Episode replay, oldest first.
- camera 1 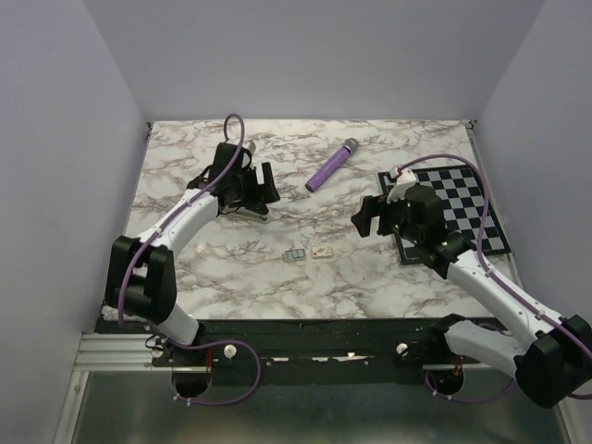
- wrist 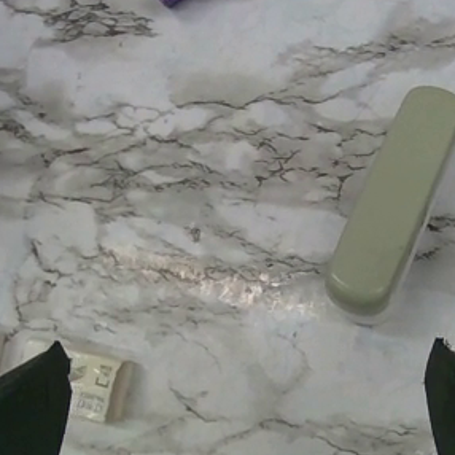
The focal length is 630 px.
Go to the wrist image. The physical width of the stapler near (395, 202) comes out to 2.9 centimeters.
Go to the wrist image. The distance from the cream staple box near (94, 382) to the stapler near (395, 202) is 16.4 centimeters.
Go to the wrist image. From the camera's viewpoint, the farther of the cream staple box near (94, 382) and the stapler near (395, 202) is the cream staple box.
